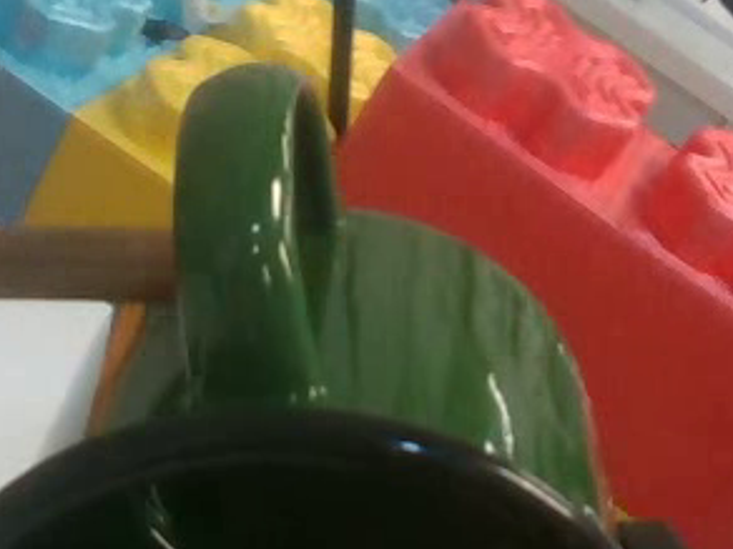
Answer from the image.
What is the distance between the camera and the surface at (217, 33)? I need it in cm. 106.8
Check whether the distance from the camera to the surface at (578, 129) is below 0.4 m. No
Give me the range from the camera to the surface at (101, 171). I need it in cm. 92.1
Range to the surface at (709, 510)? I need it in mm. 873
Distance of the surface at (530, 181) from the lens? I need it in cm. 83.8
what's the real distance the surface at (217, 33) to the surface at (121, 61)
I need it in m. 0.110
